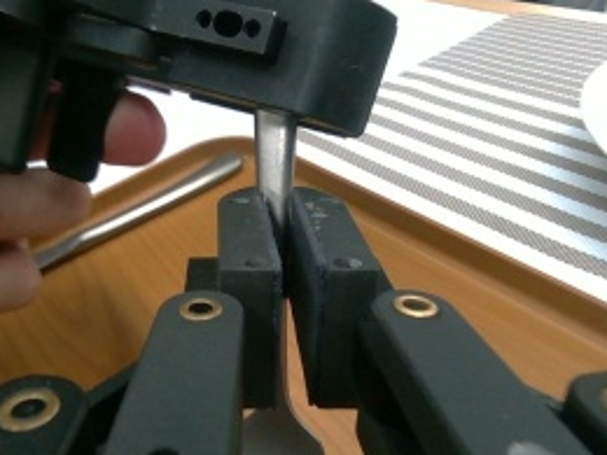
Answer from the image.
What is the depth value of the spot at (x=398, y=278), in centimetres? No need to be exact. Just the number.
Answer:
22
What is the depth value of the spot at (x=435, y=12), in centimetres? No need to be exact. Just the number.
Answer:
50
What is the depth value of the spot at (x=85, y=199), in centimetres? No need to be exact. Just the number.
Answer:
15
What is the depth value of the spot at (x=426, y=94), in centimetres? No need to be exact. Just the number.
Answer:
37
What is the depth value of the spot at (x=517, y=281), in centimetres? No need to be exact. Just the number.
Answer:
21
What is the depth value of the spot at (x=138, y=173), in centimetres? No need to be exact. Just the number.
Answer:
28
